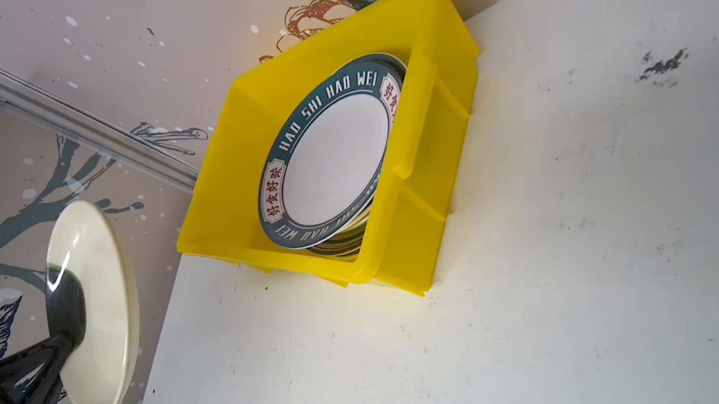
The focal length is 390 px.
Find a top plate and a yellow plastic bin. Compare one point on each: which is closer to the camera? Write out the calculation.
Top plate: pixel (323, 166), depth ≈ 37.4 cm
Yellow plastic bin: pixel (430, 128), depth ≈ 31.6 cm
Comparison: 31.6 < 37.4
Closer: yellow plastic bin
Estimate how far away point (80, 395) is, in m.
0.303
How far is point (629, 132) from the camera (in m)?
0.272
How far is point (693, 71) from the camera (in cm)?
25.7
